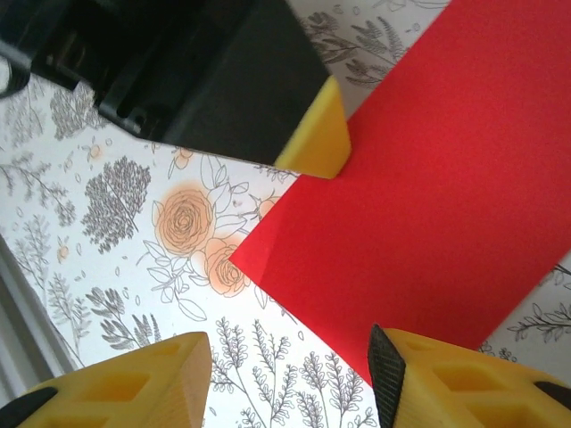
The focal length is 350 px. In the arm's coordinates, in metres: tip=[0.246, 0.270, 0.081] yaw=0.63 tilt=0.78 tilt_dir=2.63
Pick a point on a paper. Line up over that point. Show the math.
Paper: at (428, 197)
Going straight down, the gripper lands at: (348, 329)
Error right in the image ~ 0.039 m
Error up in the image ~ 0.053 m
Image right, in the arm's axes = (cos(yaw), sin(yaw)) = (cos(0.63), sin(0.63)) = (0.808, 0.589)
Image up, in the arm's axes = (-sin(yaw), cos(yaw)) = (-0.589, 0.808)
Move = error right * image right + error up * image up = 0.039 * (0.808, 0.589) + 0.053 * (-0.589, 0.808) = (0.000, 0.066) m
Goal = tip + move = (0.246, 0.270) + (0.000, 0.066) = (0.246, 0.336) m
Length of the move = sqrt(0.000**2 + 0.066**2) = 0.066 m
Lined up before moving (within 0.02 m)? 0.066 >= 0.02, so no
